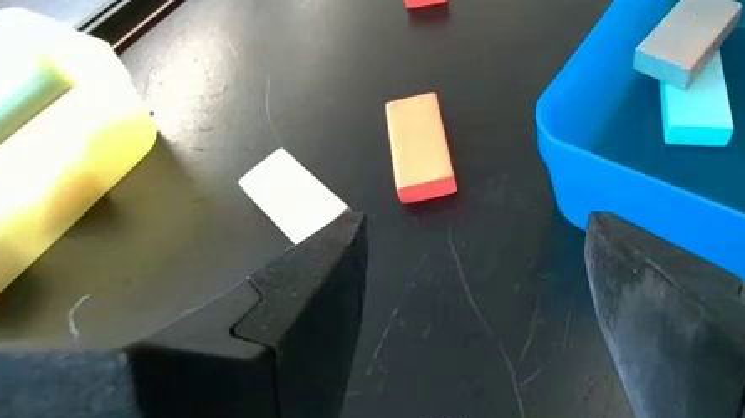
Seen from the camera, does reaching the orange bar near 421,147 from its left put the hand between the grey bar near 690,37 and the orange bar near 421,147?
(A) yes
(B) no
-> (B) no
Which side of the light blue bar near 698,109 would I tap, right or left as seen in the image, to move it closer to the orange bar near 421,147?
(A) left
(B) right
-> (B) right
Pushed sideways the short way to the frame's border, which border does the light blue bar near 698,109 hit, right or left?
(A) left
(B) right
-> (B) right
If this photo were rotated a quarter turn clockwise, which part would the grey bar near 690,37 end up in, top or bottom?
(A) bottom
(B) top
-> (A) bottom
